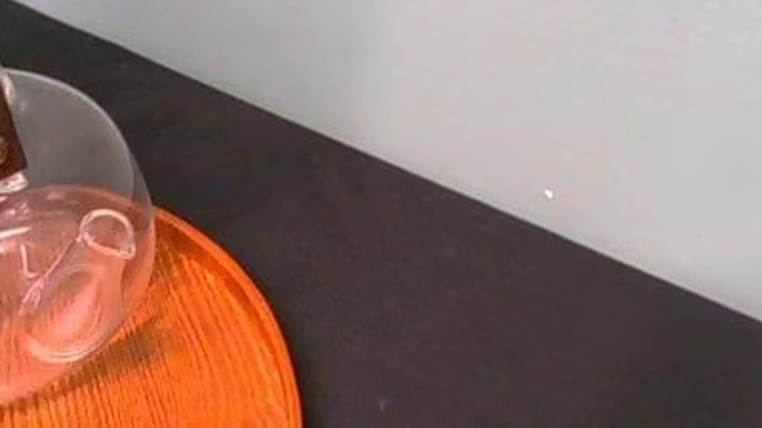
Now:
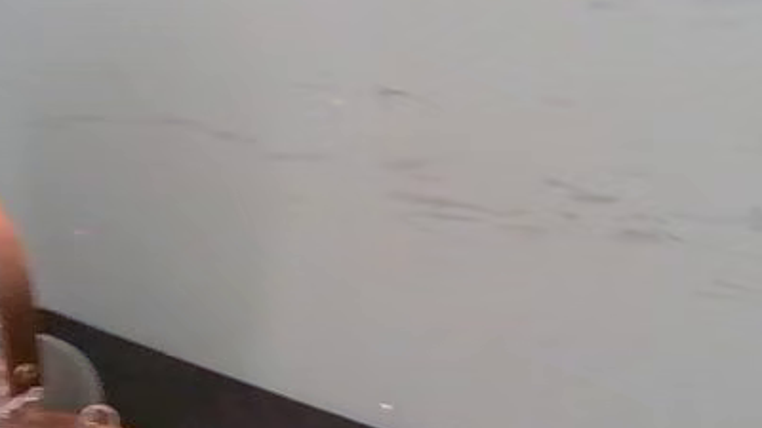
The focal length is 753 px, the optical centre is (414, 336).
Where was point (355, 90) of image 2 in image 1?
out of view
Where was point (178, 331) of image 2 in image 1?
[265, 74]
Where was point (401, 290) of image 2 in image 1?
[587, 18]
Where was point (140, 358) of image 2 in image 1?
[219, 109]
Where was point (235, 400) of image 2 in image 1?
[338, 173]
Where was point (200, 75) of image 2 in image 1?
out of view
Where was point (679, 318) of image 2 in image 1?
out of view
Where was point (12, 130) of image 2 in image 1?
out of view
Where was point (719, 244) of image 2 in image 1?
out of view
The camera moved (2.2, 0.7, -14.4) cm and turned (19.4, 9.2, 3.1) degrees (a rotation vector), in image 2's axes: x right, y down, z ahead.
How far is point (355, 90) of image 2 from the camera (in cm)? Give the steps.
Same point in image 1: out of view, so can't triangulate
Depth by eye ≈ 44.2 cm
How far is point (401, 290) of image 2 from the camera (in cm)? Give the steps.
Same point in image 1: (587, 18)
Lens distortion: small
Corrected for the turn = (587, 18) rotated by (-19.4, -9.2, -3.1) degrees = (445, 289)
Disparity in x = 445 − 401 = 44 px
Pixels from centre = 445 − 414 = 31 px
Depth = (focal length × move right − pixels from centre × move ahead) / disparity = (753 × 2.2 − 31 × (-14.4)) / 44 = (1656.6 − (-446.4)) / 44 = 2103 / 44 = 47.8 cm
